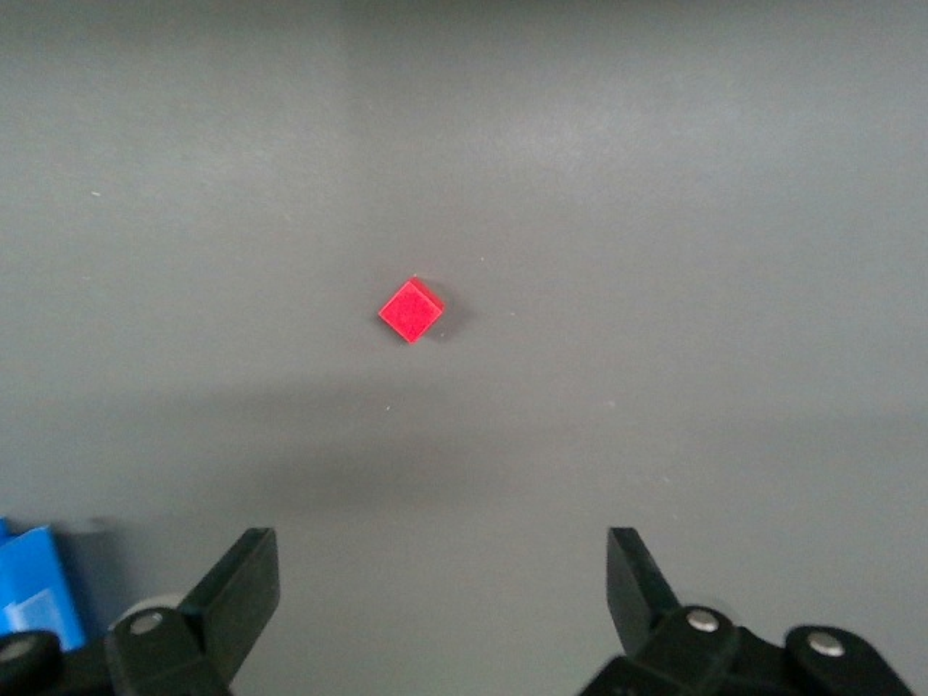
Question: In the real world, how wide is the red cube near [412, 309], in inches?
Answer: Probably around 1.7 in.

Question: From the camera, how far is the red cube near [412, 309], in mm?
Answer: I'd say 435 mm.

